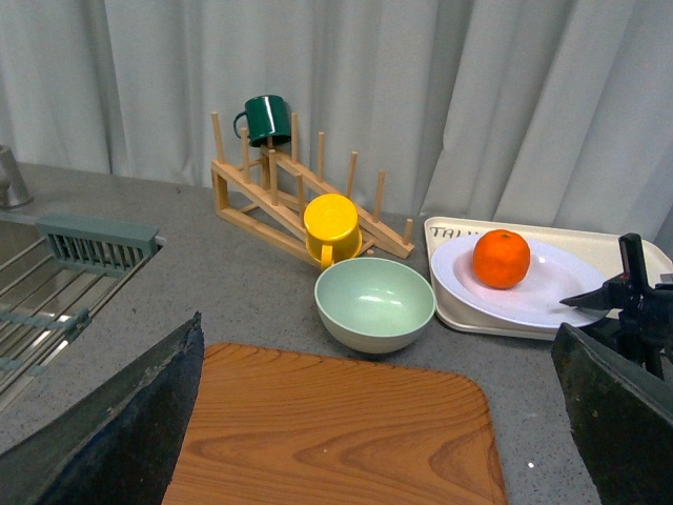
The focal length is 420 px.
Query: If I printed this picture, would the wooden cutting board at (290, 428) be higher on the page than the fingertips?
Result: No
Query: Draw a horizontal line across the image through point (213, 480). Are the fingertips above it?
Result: Yes
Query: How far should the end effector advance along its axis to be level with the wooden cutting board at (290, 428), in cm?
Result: Approximately 17.5 centimetres
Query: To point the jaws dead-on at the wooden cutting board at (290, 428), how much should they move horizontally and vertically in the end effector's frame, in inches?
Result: Left by 2.0 inches / down by 10.2 inches
